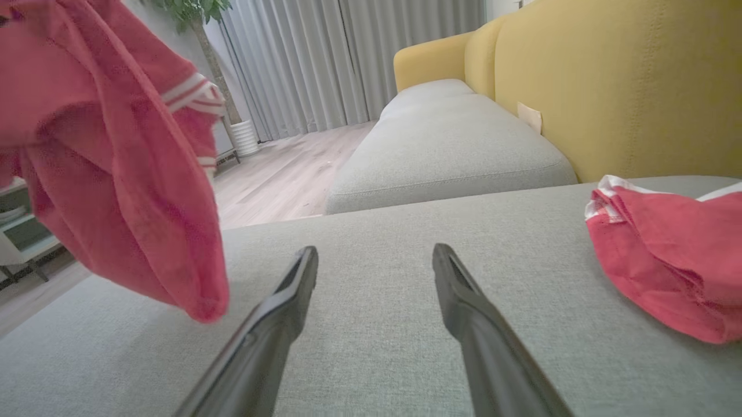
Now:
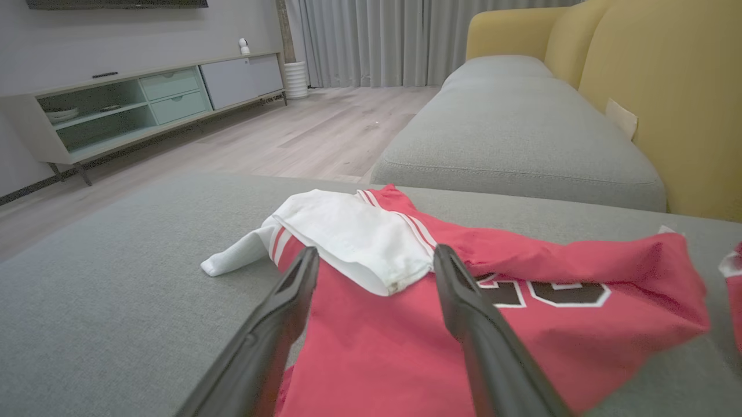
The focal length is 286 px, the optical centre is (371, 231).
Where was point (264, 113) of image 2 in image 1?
[218, 174]
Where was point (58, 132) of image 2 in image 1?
[6, 233]
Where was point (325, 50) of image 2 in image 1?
[268, 106]
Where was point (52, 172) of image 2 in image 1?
[4, 276]
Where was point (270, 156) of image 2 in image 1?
[230, 213]
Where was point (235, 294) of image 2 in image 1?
[197, 335]
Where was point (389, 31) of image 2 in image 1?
[324, 79]
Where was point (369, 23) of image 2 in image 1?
[304, 75]
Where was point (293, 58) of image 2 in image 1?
[238, 118]
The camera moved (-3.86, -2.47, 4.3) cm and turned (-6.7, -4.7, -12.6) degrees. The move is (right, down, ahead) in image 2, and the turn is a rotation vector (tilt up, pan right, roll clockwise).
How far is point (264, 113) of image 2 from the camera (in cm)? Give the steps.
In image 1: (218, 174)
Lens distortion: small
Without the rotation = (218, 174) rotated by (6.7, 4.7, 12.6) degrees = (261, 111)
Disparity in x = 261 − 264 = -3 px, too small to triangulate
Estimated depth ≈ 270.5 cm
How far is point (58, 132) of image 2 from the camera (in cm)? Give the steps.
In image 1: (6, 233)
Lens distortion: too large to triangulate
Estimated depth ≈ 145.4 cm
